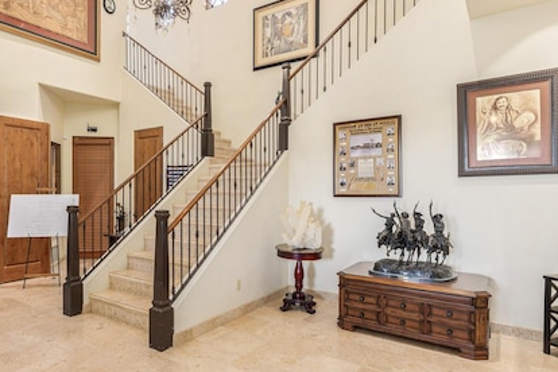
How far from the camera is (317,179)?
5.12 meters

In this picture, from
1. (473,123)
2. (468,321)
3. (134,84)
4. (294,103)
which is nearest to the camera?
(468,321)

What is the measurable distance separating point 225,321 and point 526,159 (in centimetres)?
339

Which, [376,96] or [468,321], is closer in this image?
[468,321]

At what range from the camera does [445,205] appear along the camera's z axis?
14.4 ft

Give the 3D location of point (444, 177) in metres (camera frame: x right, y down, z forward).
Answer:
(1.75, -0.09, 4.40)

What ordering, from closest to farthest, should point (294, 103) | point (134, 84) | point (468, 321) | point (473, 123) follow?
point (468, 321) < point (473, 123) < point (294, 103) < point (134, 84)

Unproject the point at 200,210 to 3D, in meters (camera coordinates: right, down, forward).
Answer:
(-1.11, 0.35, 5.14)

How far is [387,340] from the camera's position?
3796mm

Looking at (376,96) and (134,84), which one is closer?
(376,96)

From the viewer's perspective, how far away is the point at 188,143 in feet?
22.3

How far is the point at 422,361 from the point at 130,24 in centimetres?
951

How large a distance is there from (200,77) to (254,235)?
473 centimetres

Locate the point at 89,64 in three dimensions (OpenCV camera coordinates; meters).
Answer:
(-3.56, -2.29, 6.75)

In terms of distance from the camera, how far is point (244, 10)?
7.53 metres

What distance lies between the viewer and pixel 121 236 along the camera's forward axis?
16.3ft

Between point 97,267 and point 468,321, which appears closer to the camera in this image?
point 468,321

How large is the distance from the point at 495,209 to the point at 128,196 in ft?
19.8

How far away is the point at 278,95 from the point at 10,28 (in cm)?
444

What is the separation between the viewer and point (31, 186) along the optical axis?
5.61 metres

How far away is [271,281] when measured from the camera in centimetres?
486

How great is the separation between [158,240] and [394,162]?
9.34 feet

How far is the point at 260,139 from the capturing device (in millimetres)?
6194
